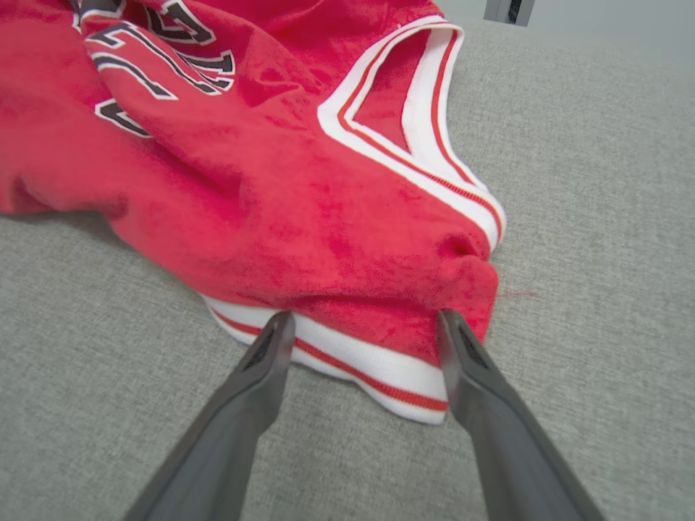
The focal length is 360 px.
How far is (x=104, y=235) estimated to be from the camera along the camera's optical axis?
15.2 cm

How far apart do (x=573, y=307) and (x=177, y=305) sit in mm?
141

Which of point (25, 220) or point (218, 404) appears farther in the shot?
point (25, 220)

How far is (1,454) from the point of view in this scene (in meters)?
0.11

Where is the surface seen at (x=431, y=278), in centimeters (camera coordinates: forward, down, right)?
(10.0, 0.5, 2.4)

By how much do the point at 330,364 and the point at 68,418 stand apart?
0.09 m

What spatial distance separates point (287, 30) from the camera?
0.20m

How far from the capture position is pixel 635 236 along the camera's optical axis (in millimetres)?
137

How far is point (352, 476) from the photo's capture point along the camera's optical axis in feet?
0.32

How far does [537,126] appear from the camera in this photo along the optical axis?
184mm

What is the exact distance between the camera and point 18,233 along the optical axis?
0.16 meters

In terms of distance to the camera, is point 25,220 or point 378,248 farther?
point 25,220

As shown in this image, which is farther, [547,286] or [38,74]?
[38,74]

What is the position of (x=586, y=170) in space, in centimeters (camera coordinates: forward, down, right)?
(16.2, -4.1, 10.9)

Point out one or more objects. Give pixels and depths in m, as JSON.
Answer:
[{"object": "garment", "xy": [259, 180], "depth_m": 0.112}, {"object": "crumpled jersey", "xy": [302, 180], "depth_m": 0.115}]

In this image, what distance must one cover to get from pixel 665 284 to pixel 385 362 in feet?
0.35

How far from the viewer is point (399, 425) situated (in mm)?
104

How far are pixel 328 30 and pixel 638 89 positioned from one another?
0.19m
